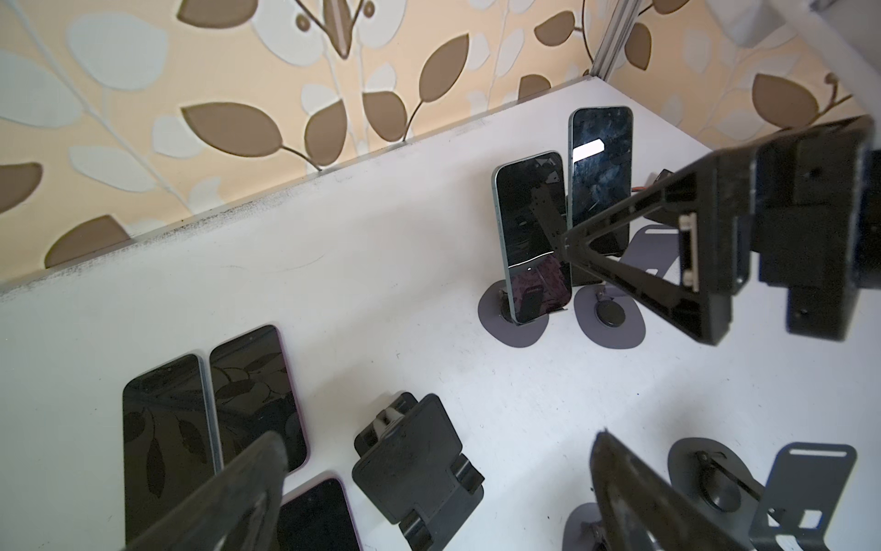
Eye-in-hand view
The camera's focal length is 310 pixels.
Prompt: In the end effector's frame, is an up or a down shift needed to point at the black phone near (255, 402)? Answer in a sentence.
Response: In the gripper's frame, the vertical direction toward the black phone near (255, 402) is down.

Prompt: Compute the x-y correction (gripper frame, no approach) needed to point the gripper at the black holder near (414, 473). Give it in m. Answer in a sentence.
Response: The sideways and vertical offset from the gripper's axis to the black holder near (414, 473) is 0.017 m to the left and 0.123 m down.

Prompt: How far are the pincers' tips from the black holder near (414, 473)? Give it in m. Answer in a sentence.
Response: The distance from the fingertips to the black holder near (414, 473) is 0.142 m.

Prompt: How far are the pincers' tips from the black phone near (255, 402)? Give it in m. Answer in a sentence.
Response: The distance from the fingertips to the black phone near (255, 402) is 0.289 m.

